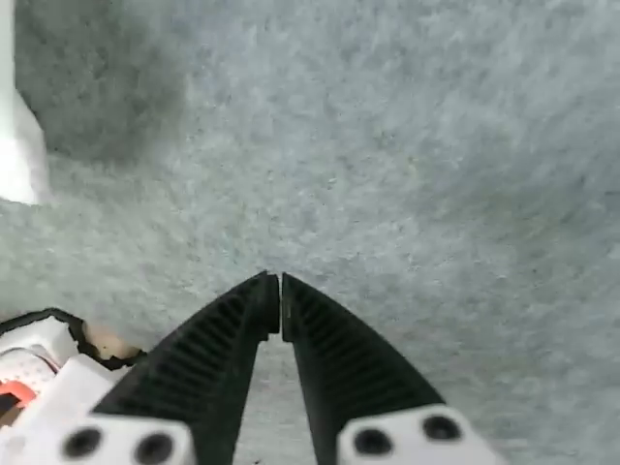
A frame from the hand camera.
which one is more distant the point at (552, 63) or the point at (111, 348)
A. the point at (111, 348)
B. the point at (552, 63)
A. the point at (111, 348)
which one is more distant the point at (155, 134) or the point at (200, 322)
A. the point at (155, 134)
B. the point at (200, 322)
A. the point at (155, 134)
Depth estimate for the point at (51, 27), please.
A. 6 inches
B. 4 inches
C. 2 inches
A. 6 inches
What's the camera's distance to the point at (213, 22)?
A. 5 inches
B. 9 inches
C. 3 inches
D. 15 inches
A. 5 inches
Compute the depth of the point at (236, 129) in camera coordinates.
A. 23 inches
B. 6 inches
C. 3 inches
D. 12 inches
B. 6 inches
Calculate the distance from the point at (213, 22) to the point at (200, 322).
A. 8 inches
B. 4 inches
C. 5 inches
D. 2 inches
B. 4 inches
